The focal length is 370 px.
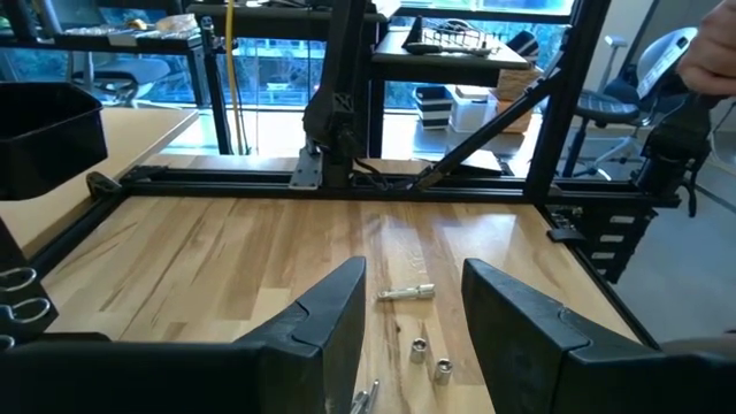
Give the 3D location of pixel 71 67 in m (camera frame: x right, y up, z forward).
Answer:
(-2.033, 0.973, 2.497)

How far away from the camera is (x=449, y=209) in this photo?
0.657 metres

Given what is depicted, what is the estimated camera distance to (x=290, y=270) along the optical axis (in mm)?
503

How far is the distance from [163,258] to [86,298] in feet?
0.318

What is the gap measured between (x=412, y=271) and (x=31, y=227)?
1.885 ft

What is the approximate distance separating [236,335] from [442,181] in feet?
1.513

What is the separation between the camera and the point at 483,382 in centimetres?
37.2

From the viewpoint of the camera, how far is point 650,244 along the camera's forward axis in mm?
1852

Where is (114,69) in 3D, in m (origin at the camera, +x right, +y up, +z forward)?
(-1.807, 0.992, 2.588)

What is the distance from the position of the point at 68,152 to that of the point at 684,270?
86.75 inches

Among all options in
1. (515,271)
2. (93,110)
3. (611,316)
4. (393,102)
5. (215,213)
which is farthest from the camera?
(393,102)

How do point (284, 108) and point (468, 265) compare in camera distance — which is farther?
point (284, 108)

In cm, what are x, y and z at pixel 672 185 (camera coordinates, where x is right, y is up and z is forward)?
(55.3, 4.6, 67.7)

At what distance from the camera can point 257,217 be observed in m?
0.607

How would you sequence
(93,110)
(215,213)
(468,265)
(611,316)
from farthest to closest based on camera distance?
(215,213)
(611,316)
(93,110)
(468,265)

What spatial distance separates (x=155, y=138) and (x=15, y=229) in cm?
39.1

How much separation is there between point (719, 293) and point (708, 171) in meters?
1.479

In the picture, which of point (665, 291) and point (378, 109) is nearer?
point (378, 109)

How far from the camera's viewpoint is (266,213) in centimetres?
62.2

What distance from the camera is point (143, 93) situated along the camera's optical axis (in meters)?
2.883

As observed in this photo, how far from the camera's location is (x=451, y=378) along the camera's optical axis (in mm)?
374

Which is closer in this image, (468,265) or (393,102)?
(468,265)

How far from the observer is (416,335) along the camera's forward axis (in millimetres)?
419
